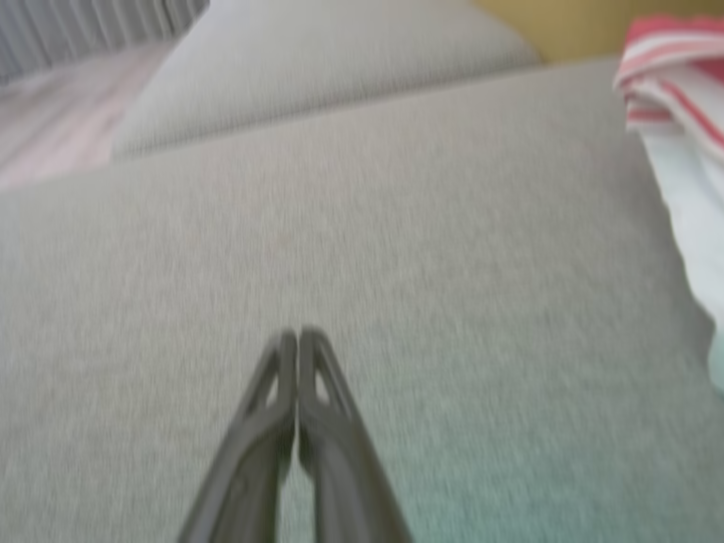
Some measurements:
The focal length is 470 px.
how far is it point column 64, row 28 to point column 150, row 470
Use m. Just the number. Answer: 3.975
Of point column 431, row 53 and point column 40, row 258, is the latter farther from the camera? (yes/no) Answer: no
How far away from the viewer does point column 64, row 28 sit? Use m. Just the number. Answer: 3.081
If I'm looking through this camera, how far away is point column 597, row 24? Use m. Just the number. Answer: 0.535
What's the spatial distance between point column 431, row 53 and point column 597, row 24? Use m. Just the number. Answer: 0.168
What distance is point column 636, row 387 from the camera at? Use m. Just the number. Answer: 0.153
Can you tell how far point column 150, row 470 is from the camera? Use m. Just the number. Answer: 0.143
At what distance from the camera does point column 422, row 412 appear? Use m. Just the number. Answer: 0.152
